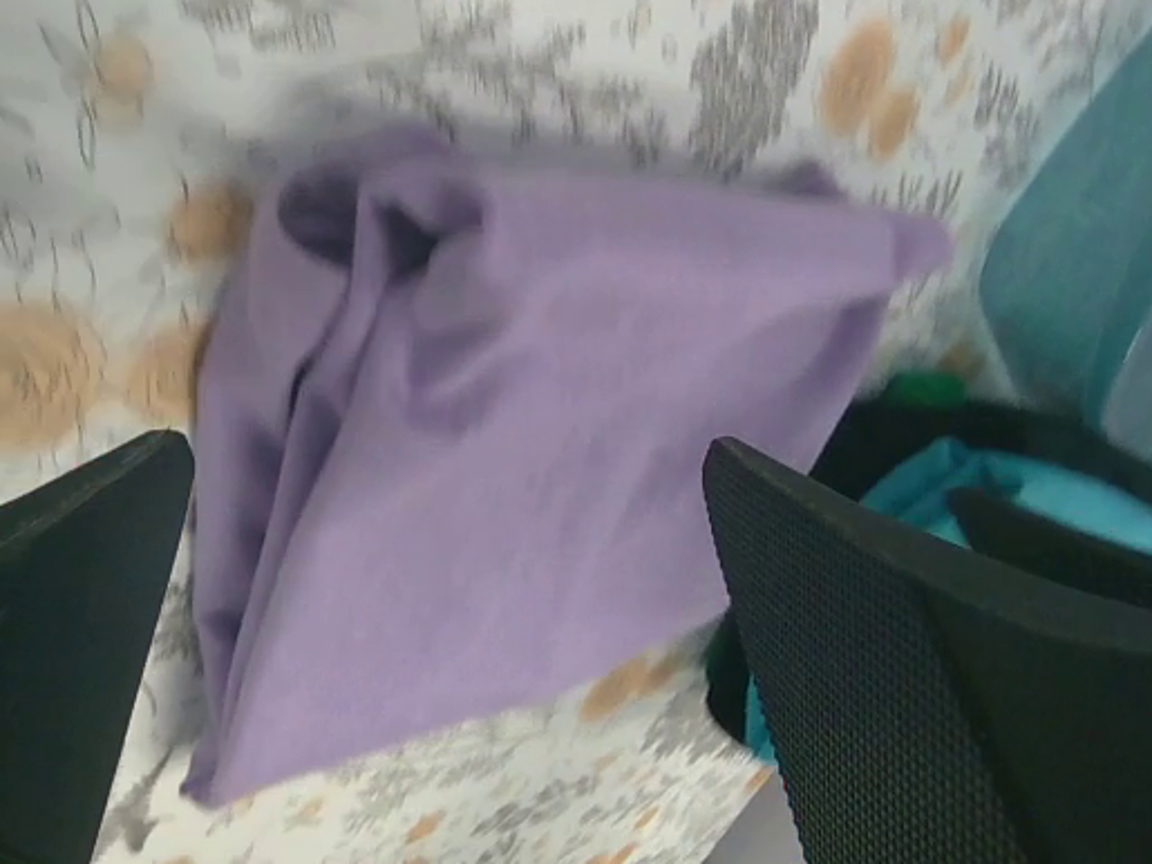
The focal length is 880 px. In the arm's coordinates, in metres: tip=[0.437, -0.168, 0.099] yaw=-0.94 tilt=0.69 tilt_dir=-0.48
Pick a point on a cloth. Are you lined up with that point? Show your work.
Cloth: pixel (477, 370)
Spot straight below the gripper: (280, 303)
Gap right in the image ≈ 0.027 m
Gap up in the image ≈ -0.009 m
Image right, in the arm's axes = (cos(yaw), sin(yaw)) = (cos(-0.94), sin(-0.94)) = (0.590, -0.808)
Image up, in the arm's axes = (-sin(yaw), cos(yaw)) = (0.808, 0.590)
Move = gap right × image right + gap up × image up = 0.027 × (0.590, -0.808) + (-0.009) × (0.808, 0.590) = (0.009, -0.027) m
Target = tip + move = (0.437, -0.168) + (0.009, -0.027) = (0.446, -0.195) m
Distance to move = √(0.009² + (-0.027)²) = 0.028 m
Lined up (within 0.02 m)? 0.028 ≥ 0.02, so no
